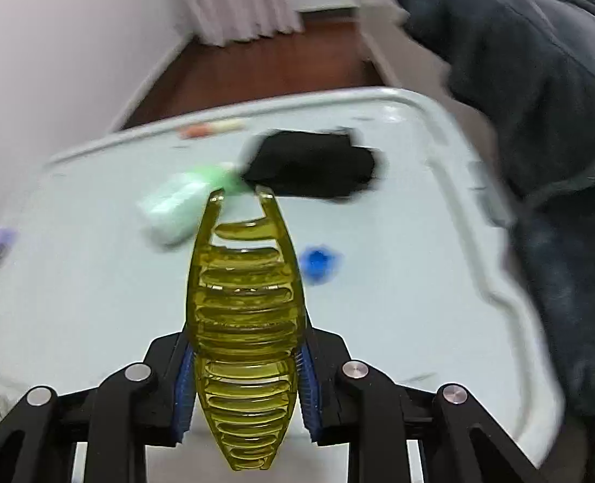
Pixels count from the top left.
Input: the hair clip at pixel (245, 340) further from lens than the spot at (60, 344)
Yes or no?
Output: No
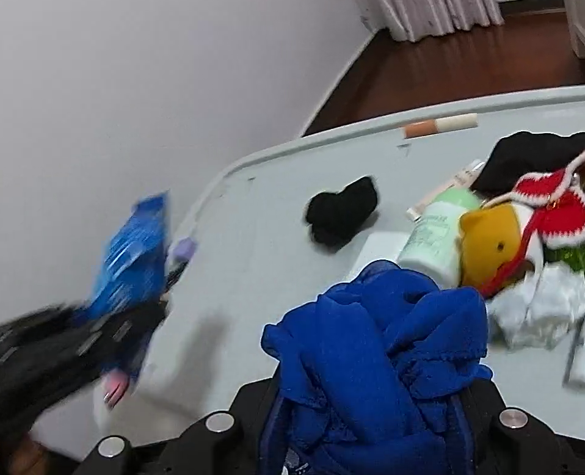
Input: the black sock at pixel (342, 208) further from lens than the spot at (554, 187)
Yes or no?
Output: Yes
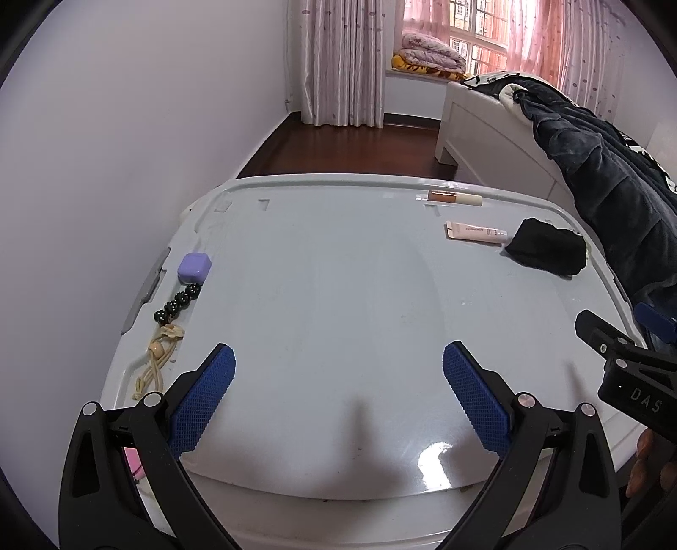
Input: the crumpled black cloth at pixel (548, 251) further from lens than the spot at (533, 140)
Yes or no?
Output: No
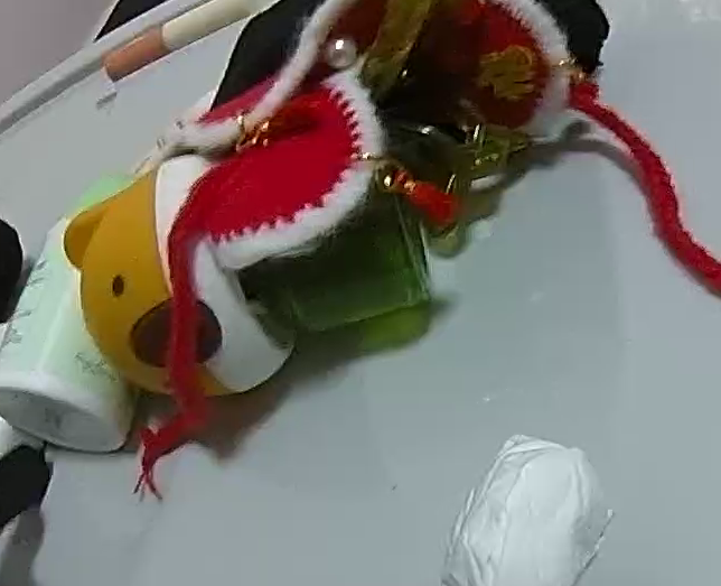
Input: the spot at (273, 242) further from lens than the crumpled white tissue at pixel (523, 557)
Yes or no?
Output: Yes
